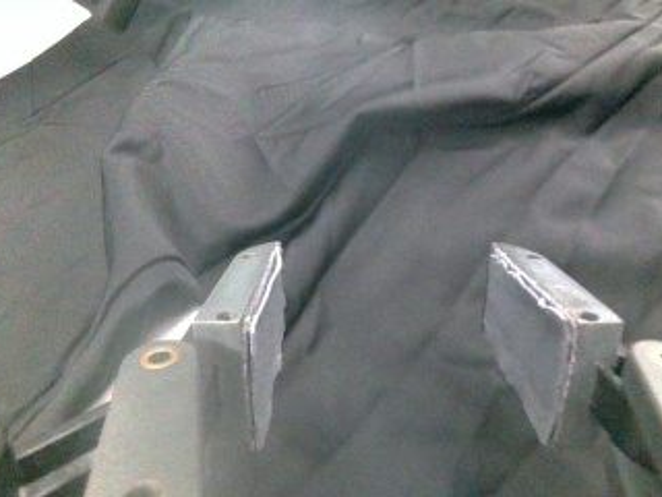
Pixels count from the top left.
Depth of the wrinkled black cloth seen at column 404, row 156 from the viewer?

6.7 inches.

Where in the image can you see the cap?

I can't spot any cap.

